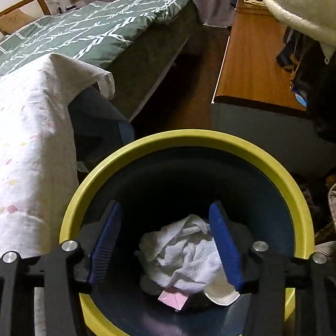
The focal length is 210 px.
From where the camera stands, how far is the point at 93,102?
0.398 metres

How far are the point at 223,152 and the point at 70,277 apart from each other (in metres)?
0.199

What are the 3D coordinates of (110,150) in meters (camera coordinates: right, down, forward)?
(-0.154, -0.045, 0.546)

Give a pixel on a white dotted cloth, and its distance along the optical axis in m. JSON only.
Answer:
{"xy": [7, 169], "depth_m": 0.166}

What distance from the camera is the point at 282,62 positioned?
51.0 cm

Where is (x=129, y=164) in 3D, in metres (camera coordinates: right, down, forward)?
(-0.043, -0.003, 0.232)

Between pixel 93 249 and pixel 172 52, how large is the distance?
141.5 cm

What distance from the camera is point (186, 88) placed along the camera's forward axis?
1503 mm

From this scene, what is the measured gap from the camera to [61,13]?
2.213 meters

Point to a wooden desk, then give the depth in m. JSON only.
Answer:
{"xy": [254, 61], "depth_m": 0.553}

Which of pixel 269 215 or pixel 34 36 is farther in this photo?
pixel 34 36

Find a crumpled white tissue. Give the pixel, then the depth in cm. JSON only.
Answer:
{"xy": [183, 254], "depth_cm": 26.3}

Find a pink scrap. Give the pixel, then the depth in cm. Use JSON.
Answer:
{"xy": [173, 298], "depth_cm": 25.9}

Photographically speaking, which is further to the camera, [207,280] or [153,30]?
[153,30]

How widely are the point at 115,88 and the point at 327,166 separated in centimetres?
83.0

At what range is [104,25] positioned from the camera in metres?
0.903

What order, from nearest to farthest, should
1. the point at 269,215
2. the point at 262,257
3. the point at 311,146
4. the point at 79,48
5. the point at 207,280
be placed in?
the point at 262,257
the point at 269,215
the point at 207,280
the point at 311,146
the point at 79,48

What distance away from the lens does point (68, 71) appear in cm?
32.1

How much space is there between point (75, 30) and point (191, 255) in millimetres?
1457

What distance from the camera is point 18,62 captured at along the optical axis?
96.4 centimetres

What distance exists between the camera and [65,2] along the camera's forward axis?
86.22 inches

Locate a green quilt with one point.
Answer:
(81, 30)
